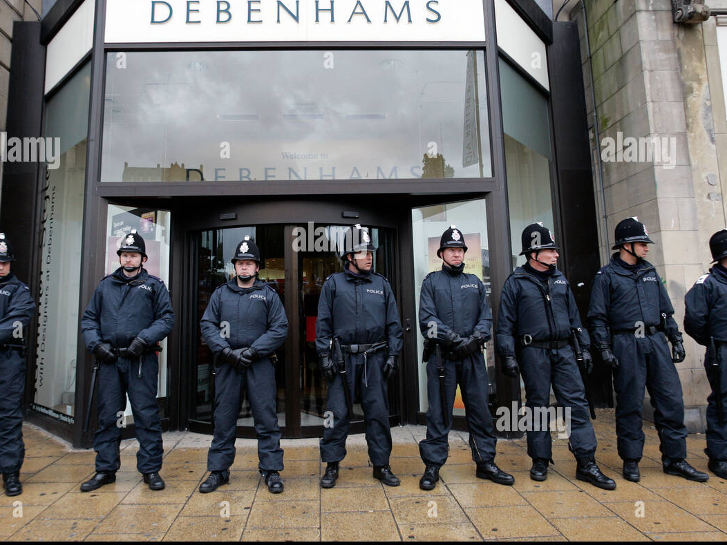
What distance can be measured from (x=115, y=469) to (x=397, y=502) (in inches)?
97.8

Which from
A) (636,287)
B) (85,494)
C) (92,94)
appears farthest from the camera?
(92,94)

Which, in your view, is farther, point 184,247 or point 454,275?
point 184,247

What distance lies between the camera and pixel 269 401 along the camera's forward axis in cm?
421

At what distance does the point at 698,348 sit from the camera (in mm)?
6110

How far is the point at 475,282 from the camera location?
4601 mm

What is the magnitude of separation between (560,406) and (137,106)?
5.83 meters

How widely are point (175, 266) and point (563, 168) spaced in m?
5.68

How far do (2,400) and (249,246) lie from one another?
98.7 inches

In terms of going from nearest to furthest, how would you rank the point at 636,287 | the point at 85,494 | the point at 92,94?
the point at 85,494, the point at 636,287, the point at 92,94

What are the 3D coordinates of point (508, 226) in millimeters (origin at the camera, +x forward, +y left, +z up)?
(5894, -1749, 552)

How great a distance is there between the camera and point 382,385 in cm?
435

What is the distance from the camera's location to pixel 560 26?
761 centimetres

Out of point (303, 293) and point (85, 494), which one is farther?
point (303, 293)

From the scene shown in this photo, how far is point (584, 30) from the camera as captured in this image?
7579mm

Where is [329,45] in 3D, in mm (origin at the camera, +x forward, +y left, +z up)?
(5991, 435, 2870)

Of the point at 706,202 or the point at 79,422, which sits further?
the point at 706,202

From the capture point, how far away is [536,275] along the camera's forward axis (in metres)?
4.59

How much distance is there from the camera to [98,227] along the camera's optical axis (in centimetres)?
533

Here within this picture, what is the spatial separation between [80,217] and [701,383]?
26.5 feet

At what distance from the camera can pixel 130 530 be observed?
3244 millimetres

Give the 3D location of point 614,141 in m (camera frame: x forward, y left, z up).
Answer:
(6.95, -3.51, 1.85)
